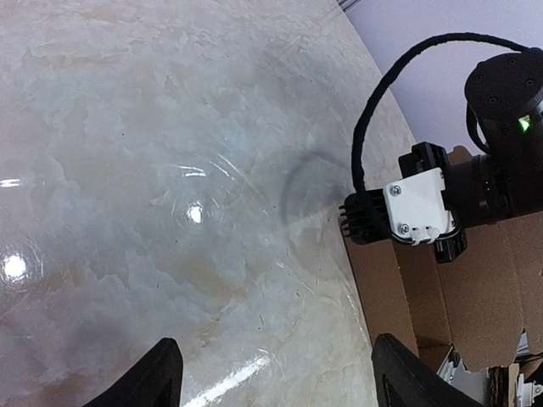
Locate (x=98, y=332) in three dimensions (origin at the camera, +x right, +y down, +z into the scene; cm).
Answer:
(-8.8, 6.5, 12.4)

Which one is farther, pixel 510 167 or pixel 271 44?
pixel 271 44

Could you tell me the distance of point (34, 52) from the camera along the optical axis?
136 mm

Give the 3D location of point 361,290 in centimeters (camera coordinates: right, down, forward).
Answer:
(8.5, 8.2, 26.9)

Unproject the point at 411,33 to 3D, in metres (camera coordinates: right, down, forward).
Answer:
(0.336, -0.411, 0.588)

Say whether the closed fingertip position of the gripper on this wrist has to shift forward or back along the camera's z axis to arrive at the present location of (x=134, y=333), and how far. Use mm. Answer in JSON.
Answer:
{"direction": "forward", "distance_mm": 42}

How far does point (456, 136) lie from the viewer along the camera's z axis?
582 millimetres

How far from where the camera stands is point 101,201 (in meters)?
0.148

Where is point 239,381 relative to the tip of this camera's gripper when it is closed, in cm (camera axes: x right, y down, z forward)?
(-2.2, 6.1, 7.0)

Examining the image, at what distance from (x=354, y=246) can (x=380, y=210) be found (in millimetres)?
92

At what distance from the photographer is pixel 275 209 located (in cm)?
23.7

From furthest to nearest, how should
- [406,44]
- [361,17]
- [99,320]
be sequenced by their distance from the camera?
[361,17] > [406,44] > [99,320]

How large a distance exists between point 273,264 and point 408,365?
151mm

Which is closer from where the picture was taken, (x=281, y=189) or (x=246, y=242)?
(x=246, y=242)

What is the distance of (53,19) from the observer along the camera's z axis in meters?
0.150

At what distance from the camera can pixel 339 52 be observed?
465 mm

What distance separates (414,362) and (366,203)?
0.408ft

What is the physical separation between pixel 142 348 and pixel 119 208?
0.078 metres

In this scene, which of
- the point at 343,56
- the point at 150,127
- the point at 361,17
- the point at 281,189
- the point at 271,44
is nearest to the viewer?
the point at 150,127

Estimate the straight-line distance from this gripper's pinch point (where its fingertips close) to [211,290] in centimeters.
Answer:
9.1

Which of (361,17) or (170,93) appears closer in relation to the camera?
(170,93)

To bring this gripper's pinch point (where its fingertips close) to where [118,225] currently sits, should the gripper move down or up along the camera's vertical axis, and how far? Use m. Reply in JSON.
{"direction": "up", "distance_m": 0.039}

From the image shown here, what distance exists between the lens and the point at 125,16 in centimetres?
19.5

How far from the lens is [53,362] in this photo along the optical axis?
0.103 metres

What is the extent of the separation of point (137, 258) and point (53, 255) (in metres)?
0.048

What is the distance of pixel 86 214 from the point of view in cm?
14.0

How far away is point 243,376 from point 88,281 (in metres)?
0.109
